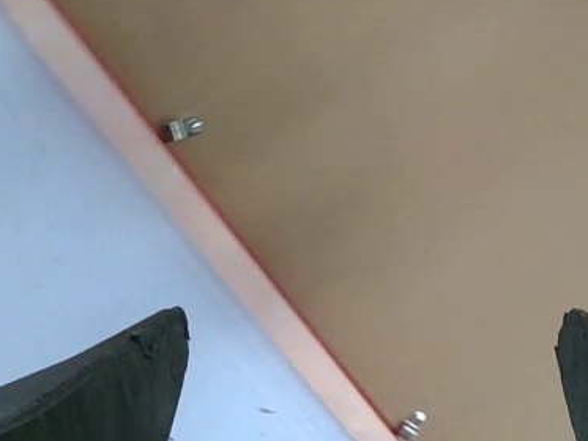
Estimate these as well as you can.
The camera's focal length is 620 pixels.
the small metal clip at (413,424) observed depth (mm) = 305
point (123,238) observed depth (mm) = 280
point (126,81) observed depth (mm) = 262
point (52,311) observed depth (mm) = 289
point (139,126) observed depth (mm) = 266
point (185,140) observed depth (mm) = 268
